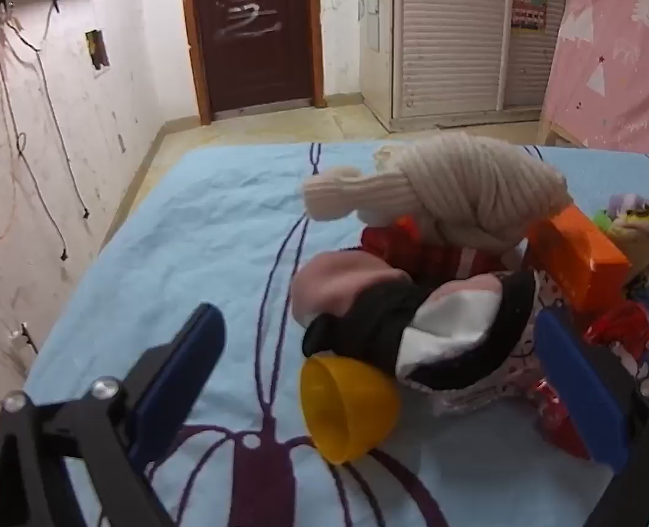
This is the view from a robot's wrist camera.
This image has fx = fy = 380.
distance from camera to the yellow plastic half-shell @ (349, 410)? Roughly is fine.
Close to 12 centimetres.
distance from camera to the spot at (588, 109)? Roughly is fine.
Close to 130 centimetres.
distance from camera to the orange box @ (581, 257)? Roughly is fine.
Close to 14 centimetres.
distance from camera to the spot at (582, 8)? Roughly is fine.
Close to 113 centimetres.
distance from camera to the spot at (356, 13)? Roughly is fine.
Close to 212 centimetres.
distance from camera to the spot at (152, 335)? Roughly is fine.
Close to 19 centimetres.
